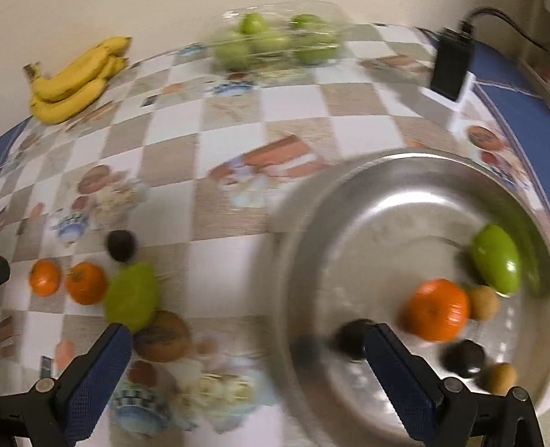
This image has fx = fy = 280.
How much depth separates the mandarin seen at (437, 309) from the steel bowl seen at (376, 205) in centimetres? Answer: 6.6
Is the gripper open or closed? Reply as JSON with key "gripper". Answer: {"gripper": "open"}
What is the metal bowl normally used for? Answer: It is normally used for holding or mixing food.
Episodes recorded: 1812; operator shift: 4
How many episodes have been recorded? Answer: 1812 episodes
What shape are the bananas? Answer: The bananas are long and curved.
